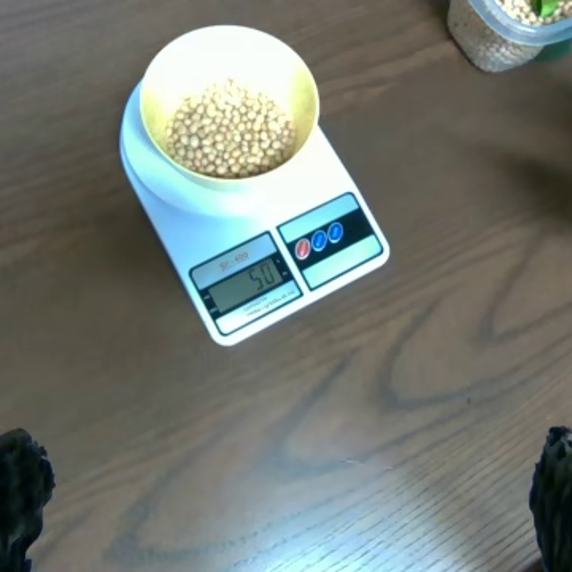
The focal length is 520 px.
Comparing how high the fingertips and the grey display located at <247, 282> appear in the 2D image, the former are lower.
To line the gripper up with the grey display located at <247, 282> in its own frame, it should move 0.036 meters to the left and 0.091 meters down.
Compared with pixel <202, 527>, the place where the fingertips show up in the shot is higher.
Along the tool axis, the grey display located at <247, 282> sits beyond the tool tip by 0.269 meters.
